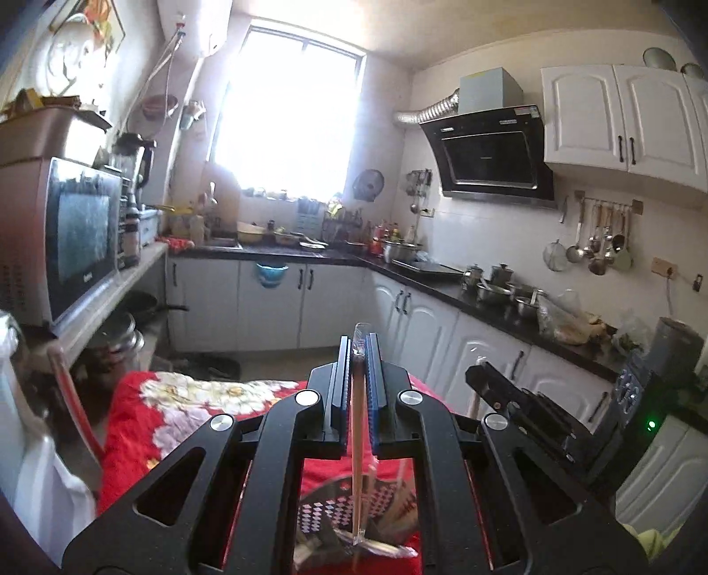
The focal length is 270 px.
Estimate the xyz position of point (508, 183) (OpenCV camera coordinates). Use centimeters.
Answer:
(90.2, -57.2, 132.9)

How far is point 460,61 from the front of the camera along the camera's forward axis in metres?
1.627

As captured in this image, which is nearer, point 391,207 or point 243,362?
point 243,362

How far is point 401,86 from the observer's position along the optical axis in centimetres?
215.5

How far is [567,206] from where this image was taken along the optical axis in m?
1.104

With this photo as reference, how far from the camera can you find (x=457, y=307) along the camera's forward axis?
1.158 meters

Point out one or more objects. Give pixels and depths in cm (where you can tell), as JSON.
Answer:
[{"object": "red floral cloth", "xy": [186, 398], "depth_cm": 46.3}, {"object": "microwave", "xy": [75, 239]}, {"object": "clear plastic sleeve", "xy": [357, 442]}, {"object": "perforated metal holder", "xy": [349, 508]}]

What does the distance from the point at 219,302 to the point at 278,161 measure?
46.82 inches

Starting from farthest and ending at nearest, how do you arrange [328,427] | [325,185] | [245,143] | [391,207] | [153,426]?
[391,207], [325,185], [245,143], [153,426], [328,427]

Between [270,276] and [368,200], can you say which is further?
[368,200]

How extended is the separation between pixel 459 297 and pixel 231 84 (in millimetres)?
2228

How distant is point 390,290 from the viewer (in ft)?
5.260

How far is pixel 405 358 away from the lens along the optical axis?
146.3cm

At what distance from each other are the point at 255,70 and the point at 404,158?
155.5 cm

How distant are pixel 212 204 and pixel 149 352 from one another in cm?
95.2

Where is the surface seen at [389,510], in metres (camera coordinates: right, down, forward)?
(0.049, 0.306, 0.268)

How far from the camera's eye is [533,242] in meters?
1.301

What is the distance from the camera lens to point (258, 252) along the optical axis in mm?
1464
